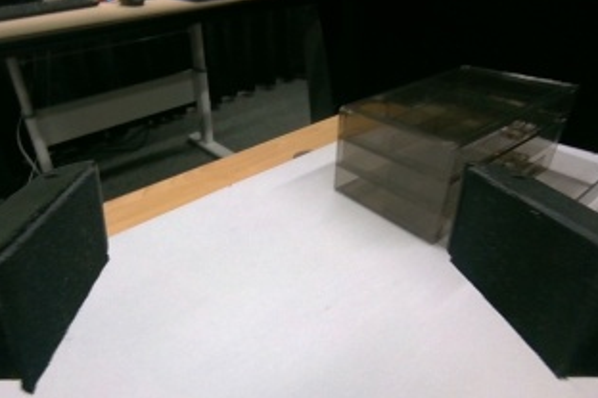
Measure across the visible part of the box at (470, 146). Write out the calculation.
True span ≈ 27.1 cm
Edges: (337, 191), (568, 114)
Span in the image = √((568 − 337)² + (191 − 114)²) = 243 px
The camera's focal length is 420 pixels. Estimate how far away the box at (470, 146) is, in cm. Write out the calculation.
Distance = focal length × true span / span in the image = 420 × 27.1 / 243 = 46.8 cm
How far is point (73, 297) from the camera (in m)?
0.088
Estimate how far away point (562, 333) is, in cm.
7.5
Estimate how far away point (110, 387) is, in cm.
29.0
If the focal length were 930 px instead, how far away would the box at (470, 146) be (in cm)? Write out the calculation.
Distance = focal length × true span / span in the image = 930 × 27.1 / 243 = 103.7 cm
